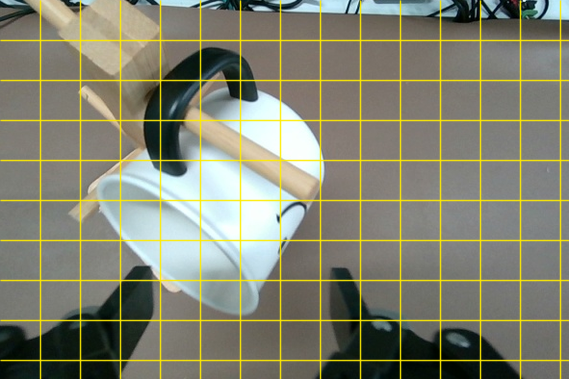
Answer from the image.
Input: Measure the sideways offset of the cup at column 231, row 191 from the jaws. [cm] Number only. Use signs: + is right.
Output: -0.4
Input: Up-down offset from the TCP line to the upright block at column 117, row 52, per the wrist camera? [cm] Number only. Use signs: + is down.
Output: -9.9
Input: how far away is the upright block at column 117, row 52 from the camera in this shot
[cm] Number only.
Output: 12.5
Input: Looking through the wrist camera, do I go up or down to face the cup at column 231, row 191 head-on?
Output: up
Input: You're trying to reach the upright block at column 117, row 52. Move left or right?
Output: left
